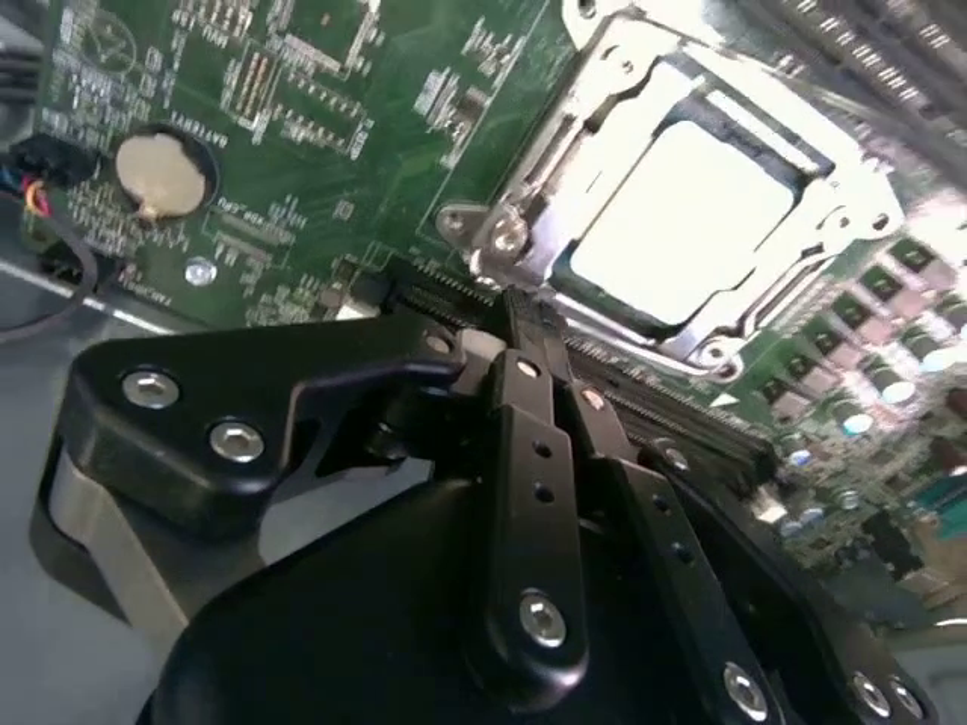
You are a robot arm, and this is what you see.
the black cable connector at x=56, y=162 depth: 133 millimeters
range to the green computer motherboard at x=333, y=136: 140 millimeters
